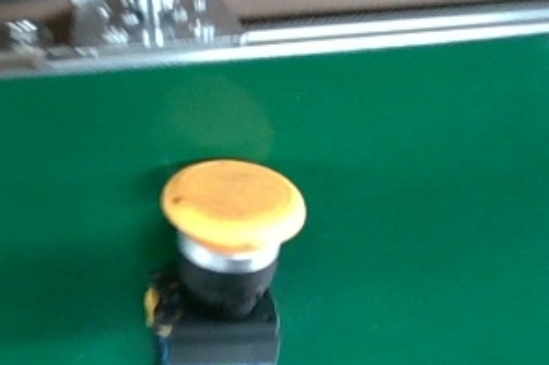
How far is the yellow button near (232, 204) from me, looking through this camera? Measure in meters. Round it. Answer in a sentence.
The distance between the lens and the yellow button near (232, 204) is 0.20 m.

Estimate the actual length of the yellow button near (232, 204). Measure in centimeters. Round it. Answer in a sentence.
A ruler laid along the yellow button near (232, 204) would read about 4 cm.

